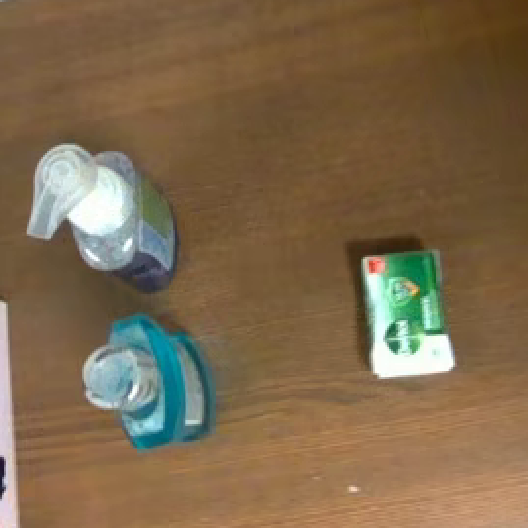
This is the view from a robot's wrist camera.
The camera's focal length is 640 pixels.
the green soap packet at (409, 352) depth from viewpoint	45.0 cm.
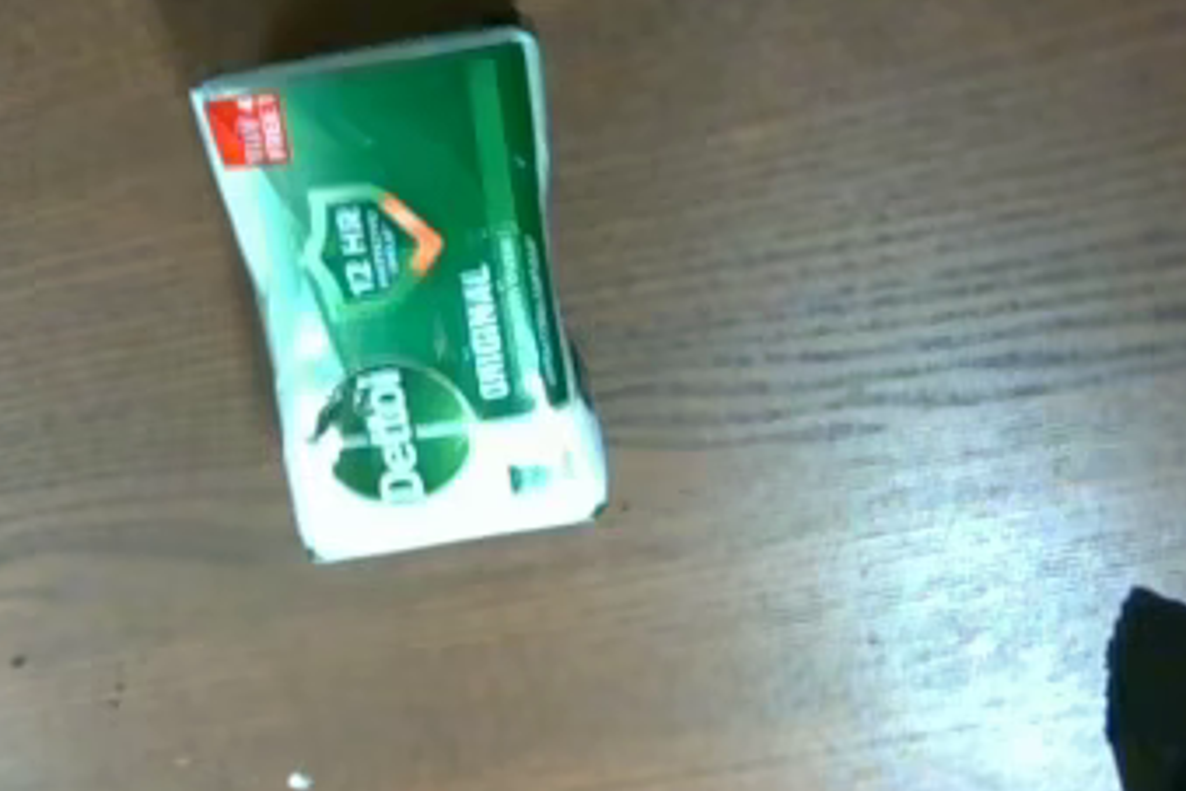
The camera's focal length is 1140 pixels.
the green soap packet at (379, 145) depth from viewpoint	17.8 cm.
